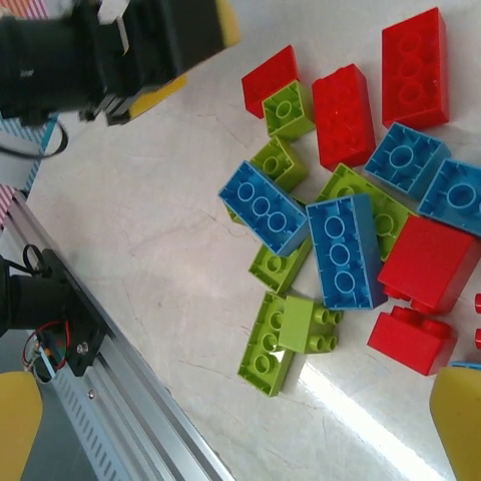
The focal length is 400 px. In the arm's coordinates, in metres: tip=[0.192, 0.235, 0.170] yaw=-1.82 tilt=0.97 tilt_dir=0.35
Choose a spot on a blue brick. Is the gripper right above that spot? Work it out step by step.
Blue brick: at (343, 225)
Spot straight below the gripper: (407, 373)
Offset right in the image ≈ -0.022 m
Offset up in the image ≈ 0.078 m
Image right, in the arm's axes = (cos(yaw), sin(yaw)) = (cos(-1.82), sin(-1.82)) = (-0.247, -0.969)
Image up, in the arm's axes = (-sin(yaw), cos(yaw)) = (0.969, -0.247)
Move = offset right × image right + offset up × image up = -0.022 × (-0.247, -0.969) + 0.078 × (0.969, -0.247) = (0.081, 0.002) m
New position = tip + move = (0.192, 0.235) + (0.081, 0.002) = (0.273, 0.237) m
Length of the move = √(0.081² + 0.002²) = 0.081 m
Lined up (within 0.02 m)? 0.081 ≥ 0.02, so no
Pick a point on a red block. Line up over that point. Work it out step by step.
Red block: at (414, 44)
Spot straight below the gripper: (407, 373)
Offset right in the image ≈ 0.027 m
Offset up in the image ≈ 0.181 m
Image right, in the arm's axes = (cos(yaw), sin(yaw)) = (cos(-1.82), sin(-1.82)) = (-0.247, -0.969)
Image up, in the arm's axes = (-sin(yaw), cos(yaw)) = (0.969, -0.247)
Move = offset right × image right + offset up × image up = 0.027 × (-0.247, -0.969) + 0.181 × (0.969, -0.247) = (0.169, -0.071) m
New position = tip + move = (0.192, 0.235) + (0.169, -0.071) = (0.361, 0.164) m
Length of the move = √(0.169² + (-0.071)²) = 0.183 m
Lined up before moving (within 0.02 m)? 0.183 ≥ 0.02, so no
